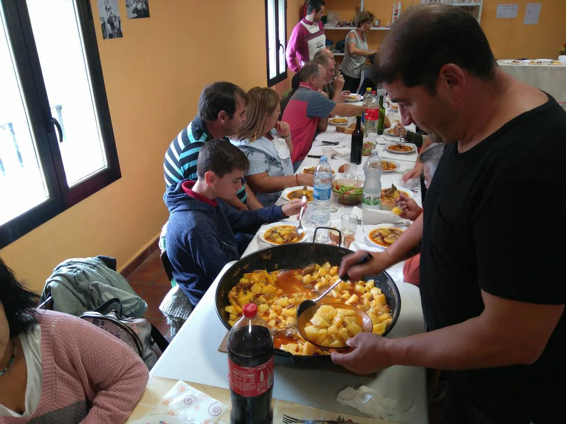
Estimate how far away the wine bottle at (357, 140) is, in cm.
275.2
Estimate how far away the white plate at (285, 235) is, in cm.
183.8
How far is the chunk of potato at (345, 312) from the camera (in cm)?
111.7
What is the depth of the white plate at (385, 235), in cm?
184.0
